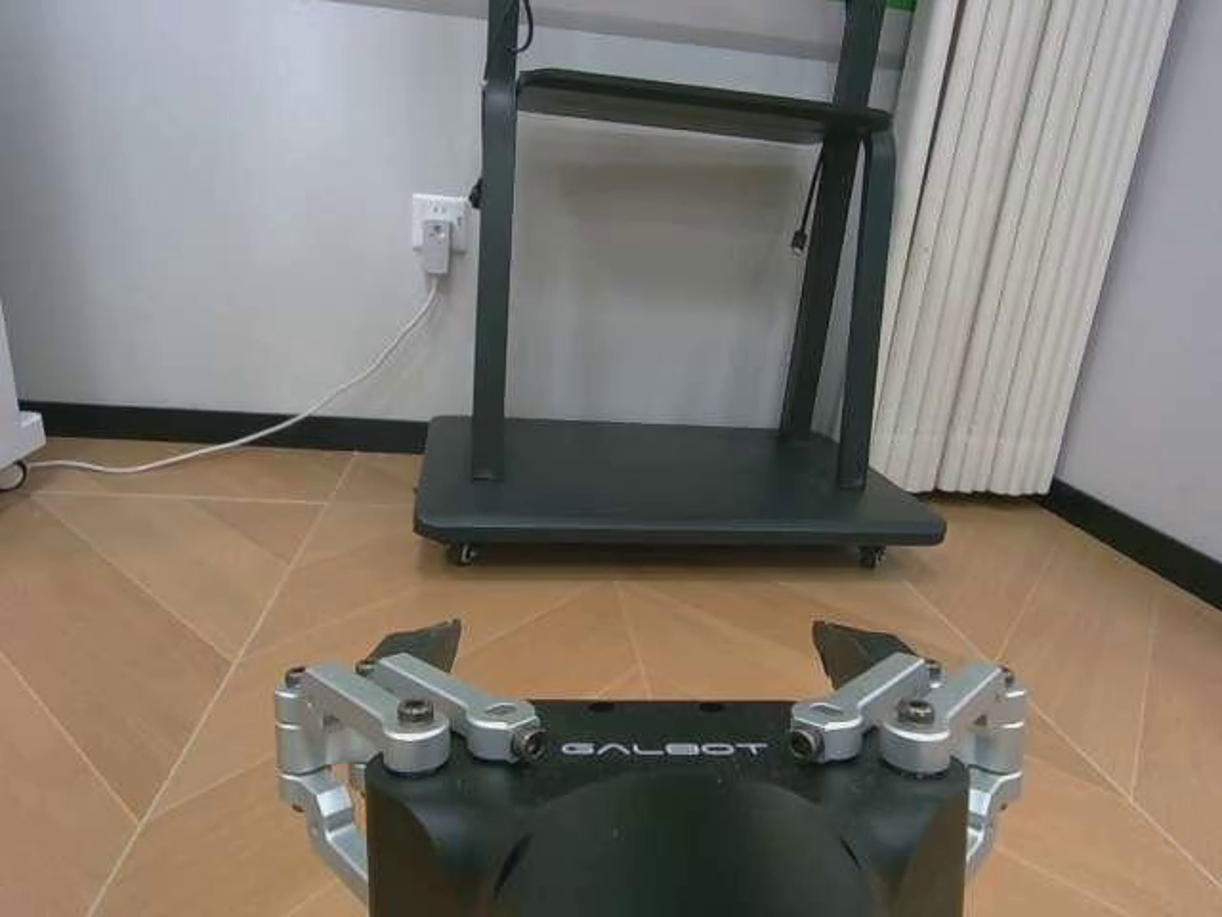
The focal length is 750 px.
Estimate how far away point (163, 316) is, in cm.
120.6
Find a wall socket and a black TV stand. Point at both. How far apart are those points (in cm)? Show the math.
Wall socket: at (443, 209), depth ~ 119.3 cm
Black TV stand: at (503, 478), depth ~ 100.2 cm
Offset in the image plane ~ 44.4 cm
Depth offset = 119.3 - 100.2 = 19.1 cm
Total distance = sqrt(offset in the image plane**2 + depth offset**2) = sqrt(44.4**2 + 19.1**2) = 48.3 cm
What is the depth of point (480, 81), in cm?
113.8
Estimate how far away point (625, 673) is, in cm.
76.2
